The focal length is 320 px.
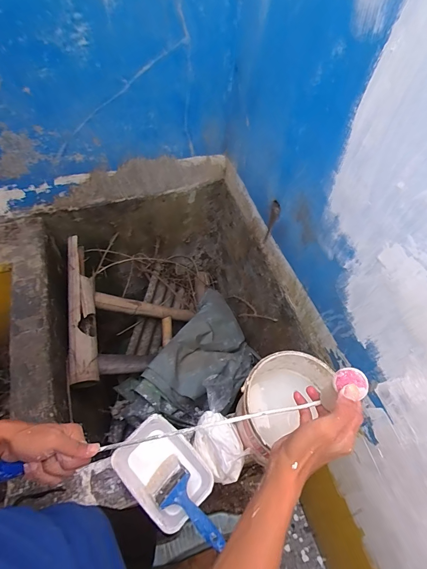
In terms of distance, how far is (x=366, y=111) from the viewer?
462 millimetres

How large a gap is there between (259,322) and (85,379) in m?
0.645

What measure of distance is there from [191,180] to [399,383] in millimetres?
855

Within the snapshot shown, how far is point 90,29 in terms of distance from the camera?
2.189 ft

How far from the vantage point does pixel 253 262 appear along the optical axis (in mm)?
1072

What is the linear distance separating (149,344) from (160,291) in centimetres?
22.9

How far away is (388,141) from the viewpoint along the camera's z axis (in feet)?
1.442

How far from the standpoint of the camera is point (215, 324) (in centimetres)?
113.8

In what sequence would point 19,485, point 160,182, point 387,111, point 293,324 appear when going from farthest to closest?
1. point 160,182
2. point 293,324
3. point 19,485
4. point 387,111

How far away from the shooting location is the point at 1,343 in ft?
5.028

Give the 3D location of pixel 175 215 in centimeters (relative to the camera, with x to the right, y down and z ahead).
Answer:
(-14.5, -26.2, 119.5)

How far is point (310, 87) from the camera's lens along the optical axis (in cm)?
57.1

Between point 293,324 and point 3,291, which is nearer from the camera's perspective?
point 293,324

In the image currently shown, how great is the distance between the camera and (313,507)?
115.1 centimetres

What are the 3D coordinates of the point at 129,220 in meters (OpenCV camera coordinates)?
(-0.300, -0.229, 1.139)

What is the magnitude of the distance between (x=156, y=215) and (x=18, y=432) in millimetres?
880

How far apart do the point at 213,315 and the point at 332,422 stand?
33.20 inches

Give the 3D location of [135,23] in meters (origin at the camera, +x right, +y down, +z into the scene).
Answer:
(-0.169, -0.564, 0.685)

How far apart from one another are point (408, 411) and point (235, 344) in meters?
0.647

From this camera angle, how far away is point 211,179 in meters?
1.115

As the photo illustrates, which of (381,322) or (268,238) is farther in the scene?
(268,238)

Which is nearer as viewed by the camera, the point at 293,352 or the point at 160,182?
the point at 293,352

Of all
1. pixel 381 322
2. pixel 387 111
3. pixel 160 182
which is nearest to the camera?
pixel 387 111
